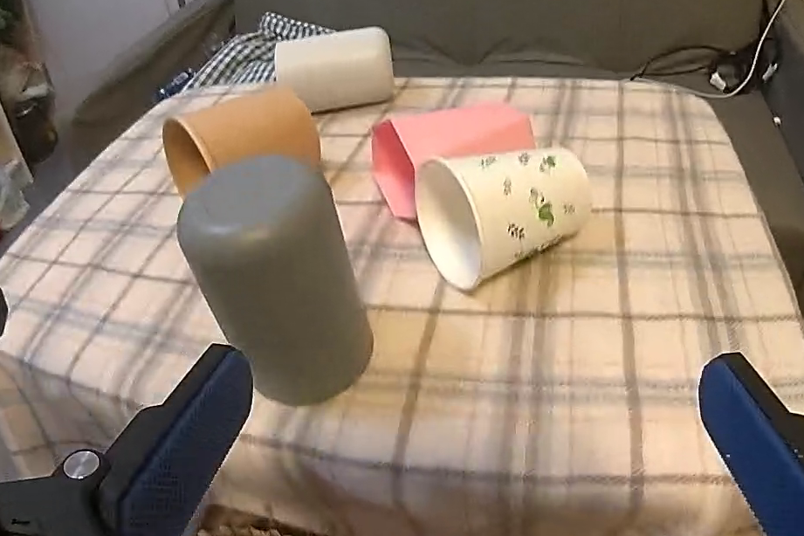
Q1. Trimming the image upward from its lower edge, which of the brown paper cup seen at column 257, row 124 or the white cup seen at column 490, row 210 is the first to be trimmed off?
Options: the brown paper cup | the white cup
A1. the white cup

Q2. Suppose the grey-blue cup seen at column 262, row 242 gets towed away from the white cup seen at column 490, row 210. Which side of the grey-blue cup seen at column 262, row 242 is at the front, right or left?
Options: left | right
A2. left

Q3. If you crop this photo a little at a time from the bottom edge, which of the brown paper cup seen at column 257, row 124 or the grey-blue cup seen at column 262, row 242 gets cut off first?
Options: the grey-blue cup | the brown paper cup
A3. the grey-blue cup

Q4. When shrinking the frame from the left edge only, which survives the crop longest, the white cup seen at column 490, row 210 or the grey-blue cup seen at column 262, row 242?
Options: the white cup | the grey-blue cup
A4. the white cup

